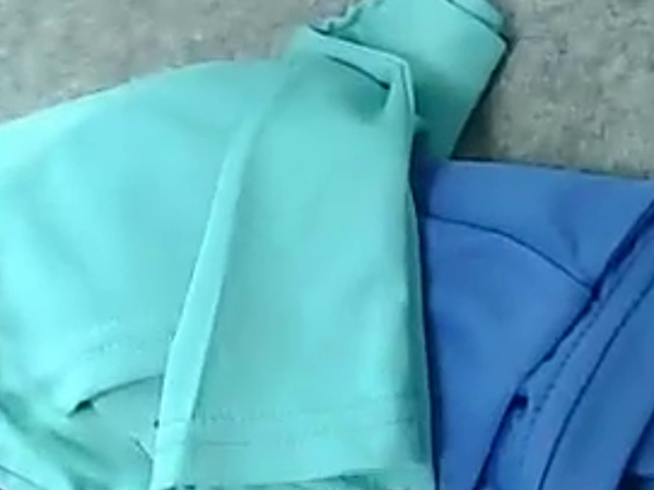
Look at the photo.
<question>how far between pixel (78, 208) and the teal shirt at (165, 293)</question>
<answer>about 3.8 centimeters</answer>
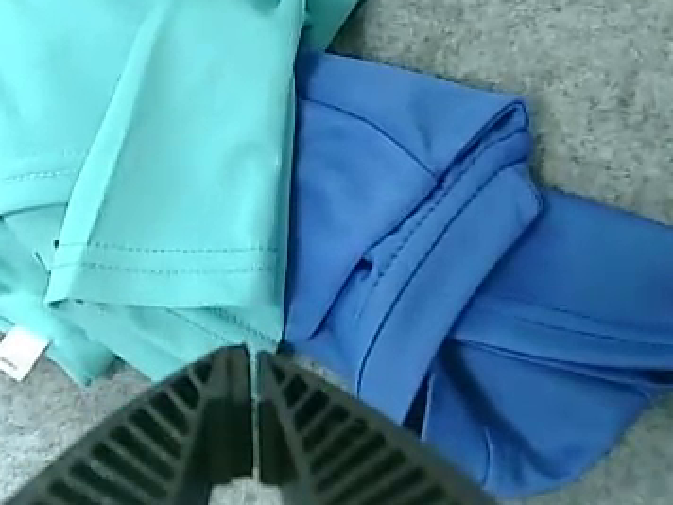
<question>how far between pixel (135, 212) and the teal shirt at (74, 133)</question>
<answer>about 3.6 centimeters</answer>
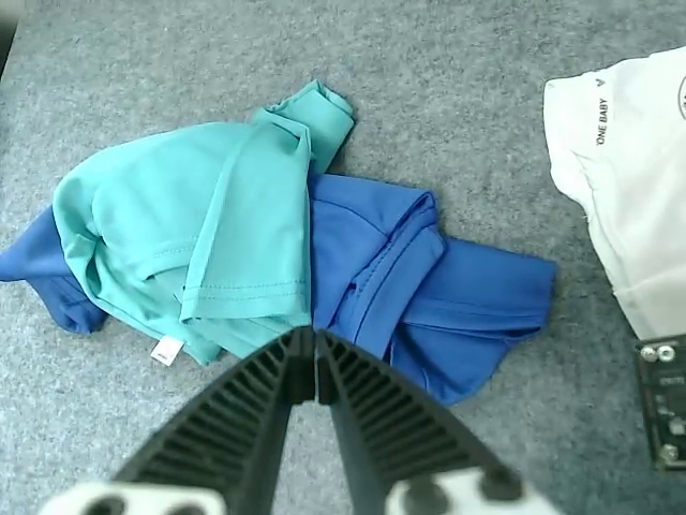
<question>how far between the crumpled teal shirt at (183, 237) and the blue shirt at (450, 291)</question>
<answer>about 15.4 centimeters</answer>
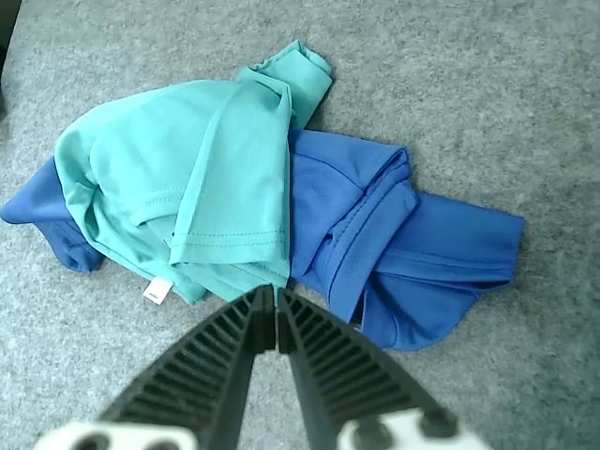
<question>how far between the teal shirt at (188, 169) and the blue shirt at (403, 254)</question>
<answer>about 14.1 centimeters</answer>
